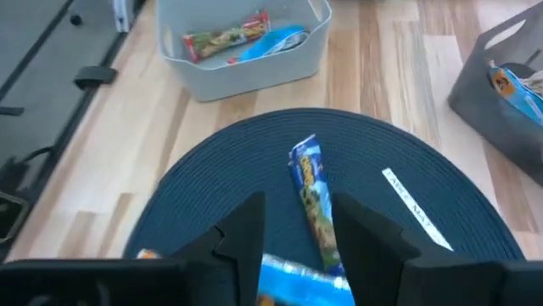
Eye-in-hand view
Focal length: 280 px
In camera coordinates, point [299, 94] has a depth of 35.7 centimeters.
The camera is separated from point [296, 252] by 26.6 centimeters.
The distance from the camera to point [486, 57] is 30.6 centimeters.
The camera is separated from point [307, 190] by 27.0 centimeters.
